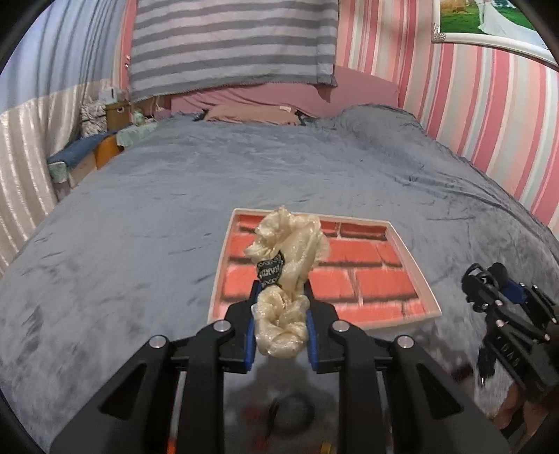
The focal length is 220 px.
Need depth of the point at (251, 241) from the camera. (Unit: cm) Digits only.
38.7
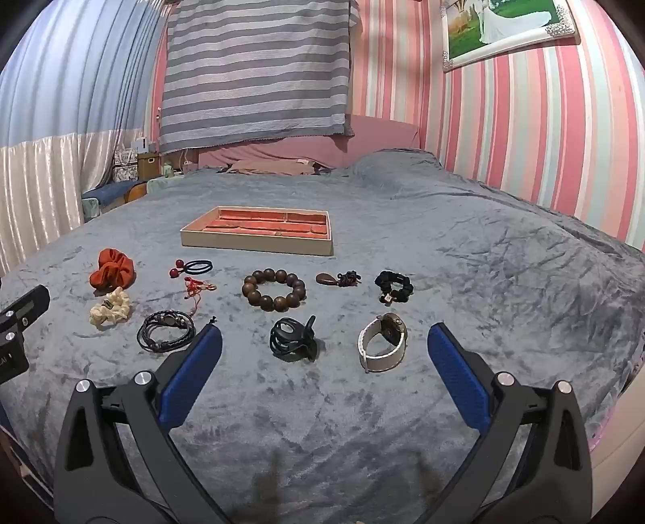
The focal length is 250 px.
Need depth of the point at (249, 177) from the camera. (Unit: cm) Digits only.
150.4
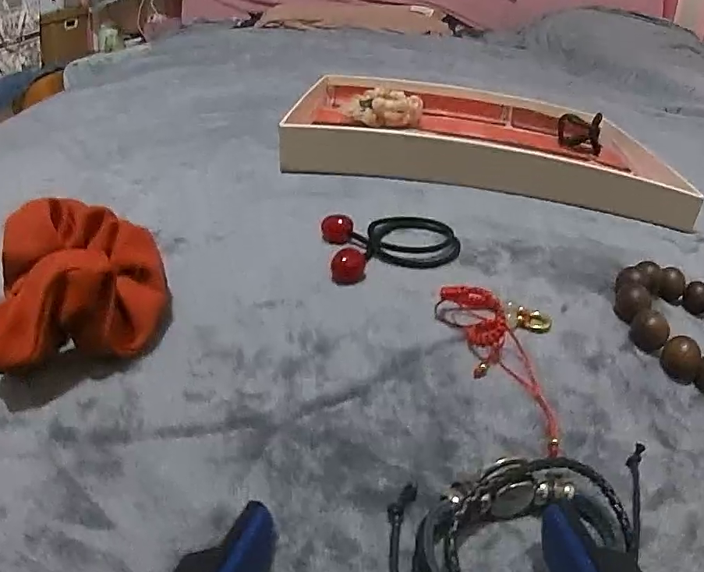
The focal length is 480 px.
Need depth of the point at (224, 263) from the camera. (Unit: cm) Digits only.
23.4
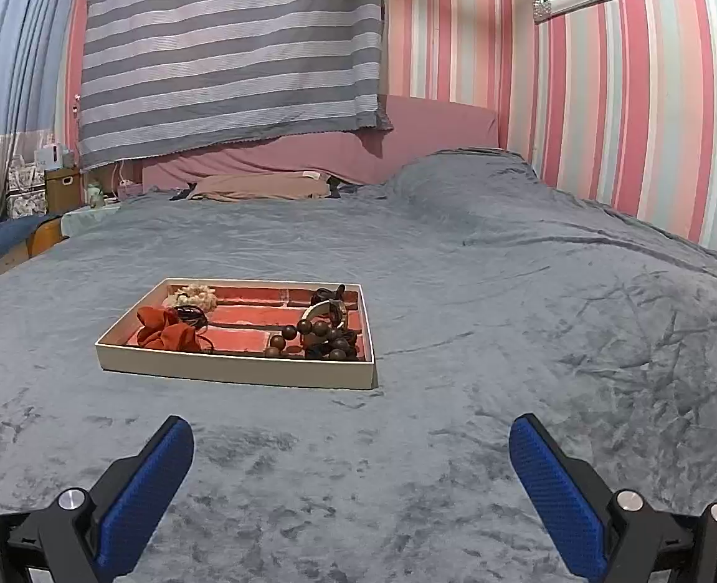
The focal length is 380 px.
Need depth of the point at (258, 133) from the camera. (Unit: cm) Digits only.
184.2
